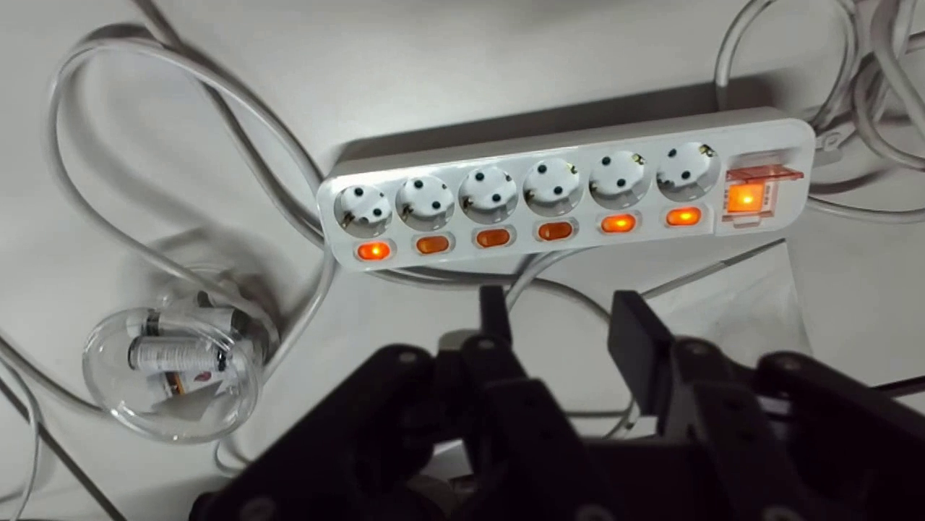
- Length of the white power strip near column 702, row 174? I need it in centimetres. Number only.
= 31.0
- Give the depth of the white power strip near column 702, row 174 relative to the camera. I need it in centimetres. Number only.
= 34.6
- Does the white power strip near column 702, row 174 measure less than 20 centimeters from side to side? True or false?
= True.
